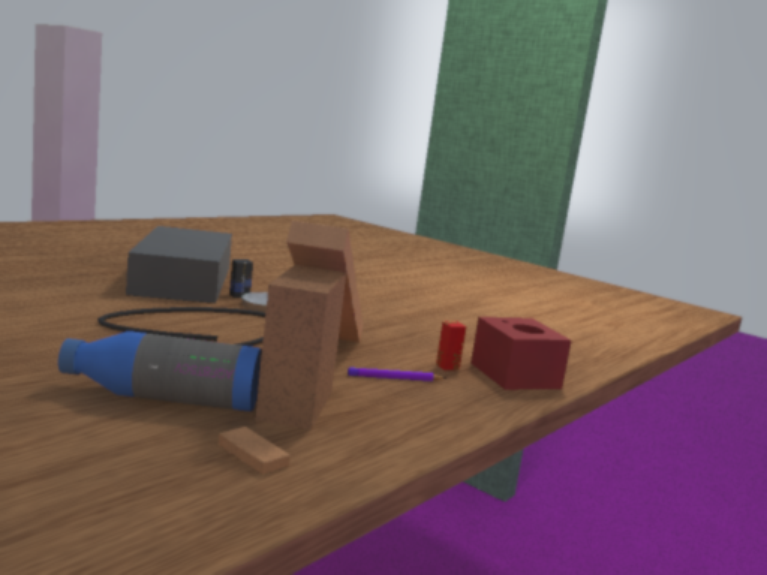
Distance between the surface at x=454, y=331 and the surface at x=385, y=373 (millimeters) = 96 millimetres
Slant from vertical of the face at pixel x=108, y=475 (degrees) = 90 degrees
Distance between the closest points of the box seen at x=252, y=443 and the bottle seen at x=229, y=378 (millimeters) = 33 millimetres
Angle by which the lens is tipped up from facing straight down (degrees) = 77 degrees
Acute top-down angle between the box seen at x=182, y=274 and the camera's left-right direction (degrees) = 83 degrees
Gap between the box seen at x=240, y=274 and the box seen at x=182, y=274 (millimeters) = 13 millimetres
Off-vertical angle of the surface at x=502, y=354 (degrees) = 1 degree
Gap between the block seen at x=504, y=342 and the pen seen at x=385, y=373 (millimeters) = 58 millimetres
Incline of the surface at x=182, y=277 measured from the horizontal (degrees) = 90 degrees
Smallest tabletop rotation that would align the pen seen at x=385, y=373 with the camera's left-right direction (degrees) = 9 degrees
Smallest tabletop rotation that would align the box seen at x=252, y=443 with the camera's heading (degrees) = 48 degrees
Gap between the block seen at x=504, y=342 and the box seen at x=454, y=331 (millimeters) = 25 millimetres
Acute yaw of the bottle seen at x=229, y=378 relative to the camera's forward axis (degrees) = 89 degrees
